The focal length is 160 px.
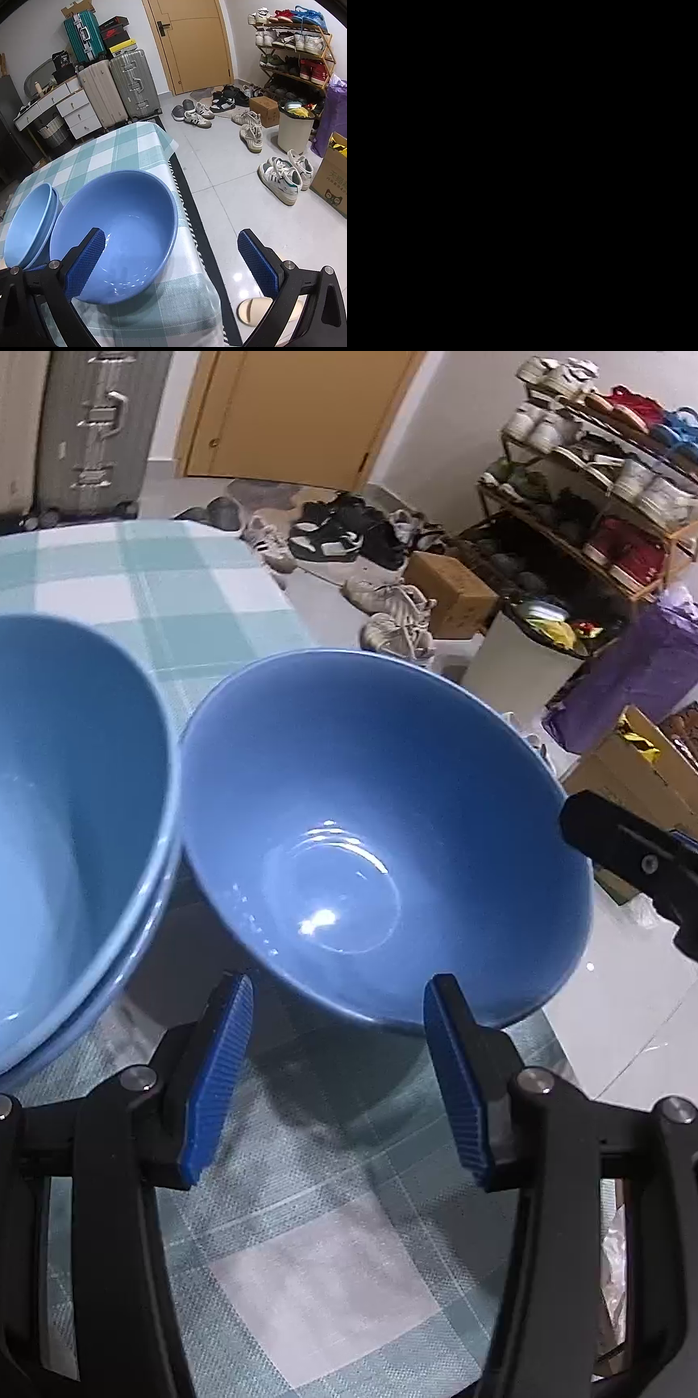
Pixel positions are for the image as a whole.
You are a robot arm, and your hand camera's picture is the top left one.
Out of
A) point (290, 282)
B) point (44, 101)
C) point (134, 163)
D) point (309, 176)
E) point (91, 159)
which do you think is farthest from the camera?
point (44, 101)

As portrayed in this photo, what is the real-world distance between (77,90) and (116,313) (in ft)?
5.54

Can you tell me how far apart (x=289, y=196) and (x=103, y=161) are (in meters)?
0.74

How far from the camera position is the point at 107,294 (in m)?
0.13

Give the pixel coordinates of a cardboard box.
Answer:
(342, 181)

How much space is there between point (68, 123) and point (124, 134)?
1.37m

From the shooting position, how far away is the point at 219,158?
950 mm

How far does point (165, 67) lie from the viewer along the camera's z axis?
1.68 meters

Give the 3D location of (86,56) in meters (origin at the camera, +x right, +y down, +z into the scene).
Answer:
(-0.786, -1.095, 1.044)

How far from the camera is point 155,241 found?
0.664ft

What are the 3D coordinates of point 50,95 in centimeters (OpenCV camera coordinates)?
(-118.1, -78.6, 111.8)

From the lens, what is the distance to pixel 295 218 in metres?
0.57

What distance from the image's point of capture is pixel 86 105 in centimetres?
133.6

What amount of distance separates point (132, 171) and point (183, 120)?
50.21 inches

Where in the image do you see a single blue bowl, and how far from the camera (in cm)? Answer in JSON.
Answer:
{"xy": [120, 232], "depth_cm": 21.8}

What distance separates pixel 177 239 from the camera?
0.21 m

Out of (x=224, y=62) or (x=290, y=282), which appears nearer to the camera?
(x=290, y=282)

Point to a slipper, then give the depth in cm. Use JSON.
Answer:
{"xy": [254, 310], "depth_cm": 35.7}

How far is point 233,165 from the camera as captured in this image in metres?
0.89

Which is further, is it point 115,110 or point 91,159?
point 115,110
